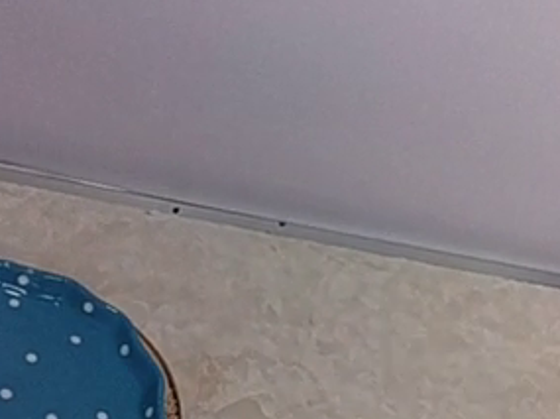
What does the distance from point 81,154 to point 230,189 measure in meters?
0.145

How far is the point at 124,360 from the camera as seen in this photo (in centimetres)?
45.2

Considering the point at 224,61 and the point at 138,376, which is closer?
the point at 138,376

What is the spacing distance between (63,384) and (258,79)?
289 mm

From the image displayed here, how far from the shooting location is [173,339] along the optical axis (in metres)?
0.539

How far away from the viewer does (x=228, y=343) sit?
550 mm

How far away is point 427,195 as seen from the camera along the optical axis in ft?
2.183

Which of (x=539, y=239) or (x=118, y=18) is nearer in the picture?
(x=118, y=18)

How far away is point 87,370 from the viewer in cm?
43.6

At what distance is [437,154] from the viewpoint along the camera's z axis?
62.9cm

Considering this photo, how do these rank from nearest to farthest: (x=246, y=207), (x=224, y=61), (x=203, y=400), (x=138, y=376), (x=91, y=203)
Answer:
1. (x=138, y=376)
2. (x=203, y=400)
3. (x=224, y=61)
4. (x=91, y=203)
5. (x=246, y=207)

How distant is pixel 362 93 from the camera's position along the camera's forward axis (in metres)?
0.582

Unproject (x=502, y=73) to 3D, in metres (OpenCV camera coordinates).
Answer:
(0.187, -0.118, 0.564)

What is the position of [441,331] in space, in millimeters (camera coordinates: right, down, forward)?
(147, 112, 620)

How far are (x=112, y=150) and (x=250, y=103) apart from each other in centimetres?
13.7

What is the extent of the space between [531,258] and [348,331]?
26.5cm

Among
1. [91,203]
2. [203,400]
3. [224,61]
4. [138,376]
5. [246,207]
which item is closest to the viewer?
[138,376]

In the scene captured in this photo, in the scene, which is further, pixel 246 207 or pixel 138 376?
pixel 246 207

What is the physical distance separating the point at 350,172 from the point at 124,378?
30.0cm

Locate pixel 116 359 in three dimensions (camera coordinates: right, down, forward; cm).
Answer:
(-11.1, 9.8, 45.2)

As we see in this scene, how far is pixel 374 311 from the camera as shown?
61.6 centimetres

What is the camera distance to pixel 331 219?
0.688m

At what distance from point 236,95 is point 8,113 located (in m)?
0.208
